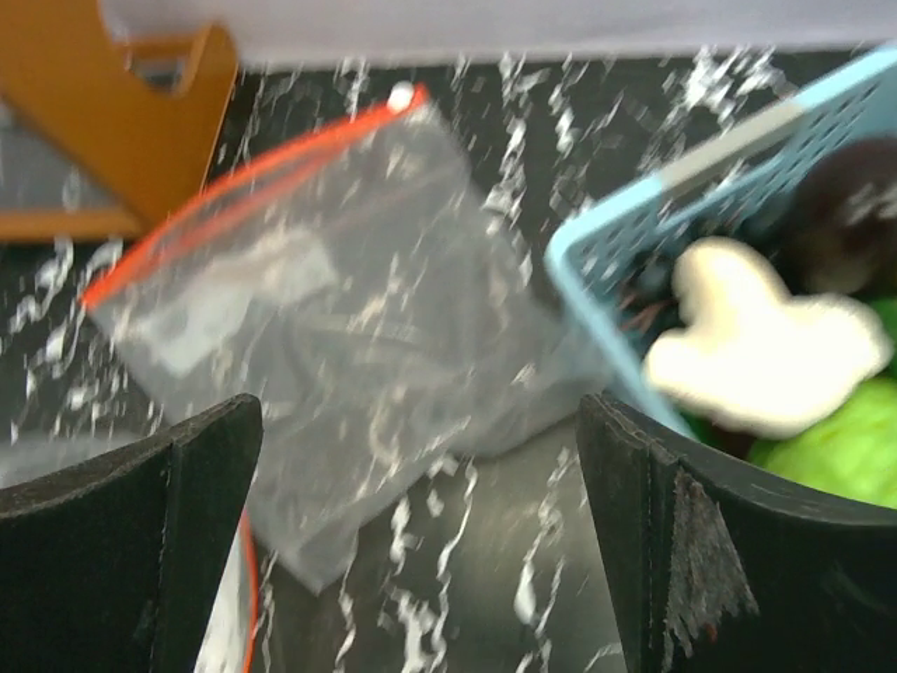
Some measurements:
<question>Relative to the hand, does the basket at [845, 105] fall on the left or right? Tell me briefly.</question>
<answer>Easy: right.</answer>
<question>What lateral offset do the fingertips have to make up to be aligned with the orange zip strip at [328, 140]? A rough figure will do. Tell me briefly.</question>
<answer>Close to 7 centimetres to the left.</answer>
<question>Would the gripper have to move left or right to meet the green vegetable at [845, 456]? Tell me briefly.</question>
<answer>My answer: right.</answer>
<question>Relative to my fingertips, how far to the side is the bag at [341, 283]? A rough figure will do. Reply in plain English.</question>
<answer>6 centimetres to the left to line up with the bag at [341, 283].</answer>
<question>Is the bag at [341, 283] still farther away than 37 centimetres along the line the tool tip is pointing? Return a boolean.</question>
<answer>false</answer>
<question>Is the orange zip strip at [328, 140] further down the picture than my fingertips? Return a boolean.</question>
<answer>False.</answer>
